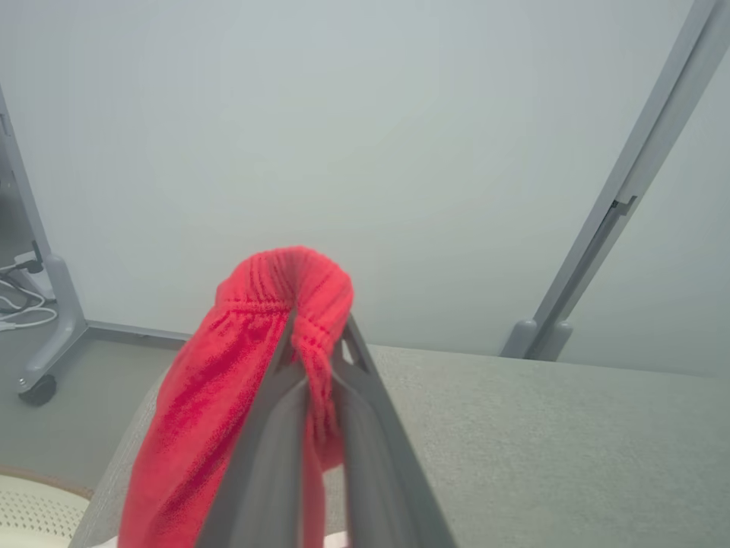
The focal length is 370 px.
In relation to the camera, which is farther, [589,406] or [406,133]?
[406,133]

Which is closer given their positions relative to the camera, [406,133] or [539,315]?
[406,133]

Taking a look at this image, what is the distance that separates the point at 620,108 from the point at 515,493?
0.534m

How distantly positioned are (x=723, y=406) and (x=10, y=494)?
2.859 feet

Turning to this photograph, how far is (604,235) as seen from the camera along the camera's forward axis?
0.677 metres

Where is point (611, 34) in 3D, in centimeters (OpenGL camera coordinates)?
(32.1, 31.1, -49.7)

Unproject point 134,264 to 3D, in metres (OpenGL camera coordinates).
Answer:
(-0.443, 0.017, -0.682)

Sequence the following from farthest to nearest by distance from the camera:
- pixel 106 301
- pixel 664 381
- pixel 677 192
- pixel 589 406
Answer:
1. pixel 106 301
2. pixel 677 192
3. pixel 664 381
4. pixel 589 406

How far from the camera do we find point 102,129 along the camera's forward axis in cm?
53.4

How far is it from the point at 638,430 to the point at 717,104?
19.21 inches

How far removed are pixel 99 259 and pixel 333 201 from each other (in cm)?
47.2

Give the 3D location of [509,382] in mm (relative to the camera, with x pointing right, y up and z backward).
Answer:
(154, -116, -422)

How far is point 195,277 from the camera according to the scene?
0.704m

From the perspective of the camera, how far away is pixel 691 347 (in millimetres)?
828

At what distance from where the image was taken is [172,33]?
0.468 meters

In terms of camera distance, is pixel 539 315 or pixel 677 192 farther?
pixel 539 315

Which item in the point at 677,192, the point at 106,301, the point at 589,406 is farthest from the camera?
the point at 106,301

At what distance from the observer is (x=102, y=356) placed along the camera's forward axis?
2.499ft

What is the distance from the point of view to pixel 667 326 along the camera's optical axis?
795mm

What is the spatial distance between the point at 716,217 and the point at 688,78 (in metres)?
0.251

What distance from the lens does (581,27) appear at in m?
0.491

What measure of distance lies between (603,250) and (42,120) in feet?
3.133

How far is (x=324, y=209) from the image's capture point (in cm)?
62.7
